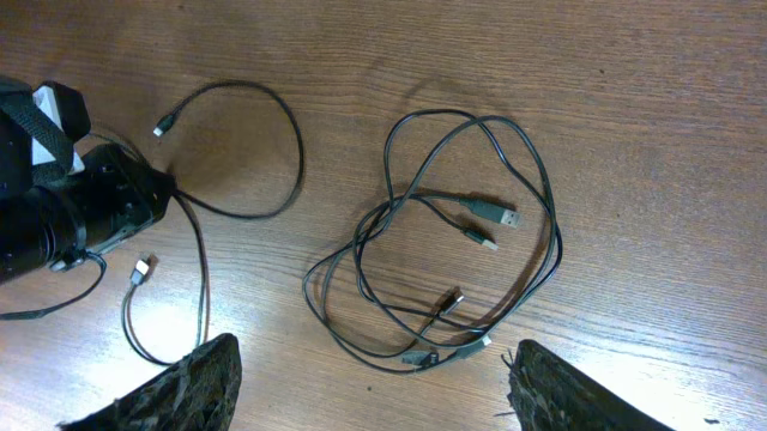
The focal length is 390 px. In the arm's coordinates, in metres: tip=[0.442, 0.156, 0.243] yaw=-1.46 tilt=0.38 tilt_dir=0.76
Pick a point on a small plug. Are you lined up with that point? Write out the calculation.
Small plug: pixel (475, 235)
Where the gripper would land: (448, 219)
Gap right in the picture ~ 0.023 m
Gap up in the picture ~ -0.012 m
Picture right, in the arm's axes = (cos(yaw), sin(yaw)) = (cos(-1.46), sin(-1.46)) = (0.111, -0.994)
Picture up, in the arm's axes = (-sin(yaw), cos(yaw)) = (0.994, 0.111)
Move = gap right * picture right + gap up * picture up = 0.023 * (0.111, -0.994) + (-0.012) * (0.994, 0.111) = (-0.009, -0.024) m
New position = tip + move = (0.442, 0.156) + (-0.009, -0.024) = (0.433, 0.132) m
Length of the move = sqrt((-0.009)**2 + (-0.024)**2) = 0.026 m
Lined up (within 0.02 m)? 0.026 >= 0.02, so no
